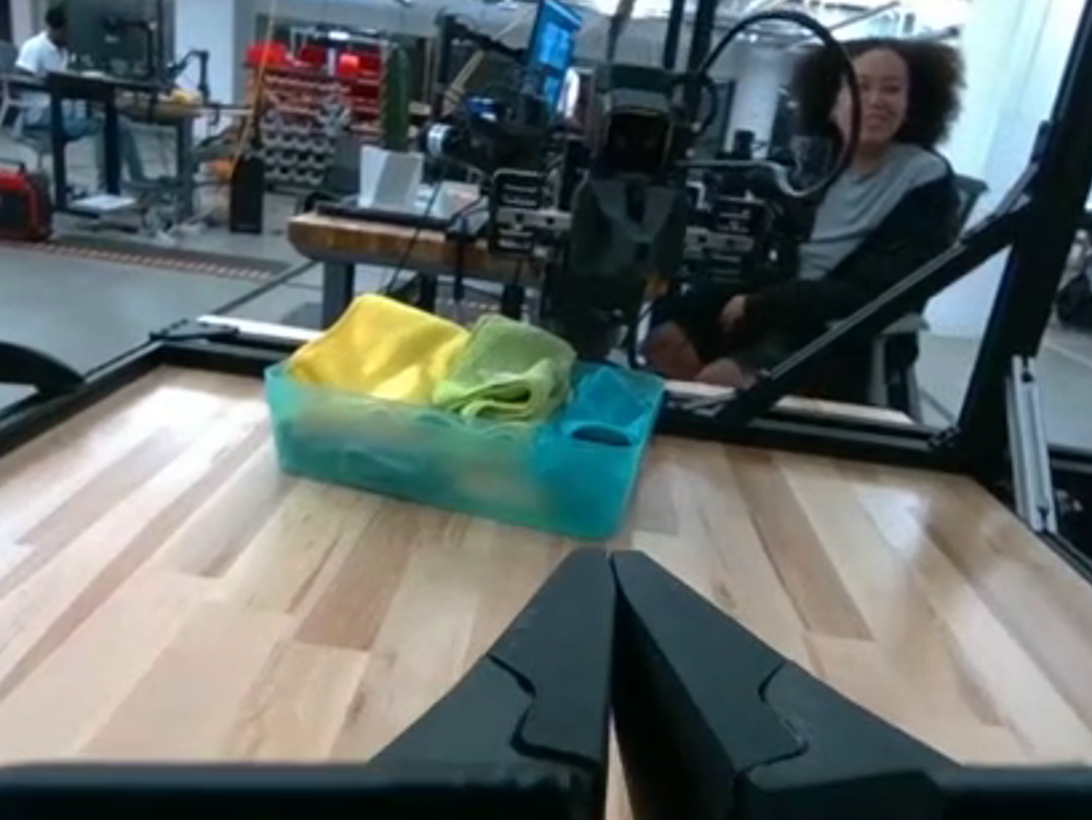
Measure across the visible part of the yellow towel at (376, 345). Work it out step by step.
True size ≈ 9.7 cm
Endpoints: (321, 334), (452, 361)
Size in pixels = √((452 - 321)² + (361 - 334)²) = 134 px
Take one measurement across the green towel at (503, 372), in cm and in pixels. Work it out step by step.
True size ≈ 8.4 cm
Endpoints: (457, 357), (566, 393)
Size in pixels = √((566 - 457)² + (393 - 357)²) = 115 px
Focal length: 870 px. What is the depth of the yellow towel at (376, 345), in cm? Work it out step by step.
Distance from the camera = focal length · true size / size in pixels = 870 · 9.7 / 134 = 63.0 cm
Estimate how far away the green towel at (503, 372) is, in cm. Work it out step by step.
Distance from the camera = focal length · true size / size in pixels = 870 · 8.4 / 115 = 63.5 cm
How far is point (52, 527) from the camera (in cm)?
47.9
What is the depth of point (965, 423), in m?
0.76
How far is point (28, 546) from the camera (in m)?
0.46
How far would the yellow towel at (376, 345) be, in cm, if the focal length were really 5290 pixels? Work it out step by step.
Distance from the camera = focal length · true size / size in pixels = 5290 · 9.7 / 134 = 382.9 cm
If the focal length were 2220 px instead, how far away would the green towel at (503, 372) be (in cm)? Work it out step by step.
Distance from the camera = focal length · true size / size in pixels = 2220 · 8.4 / 115 = 162.2 cm
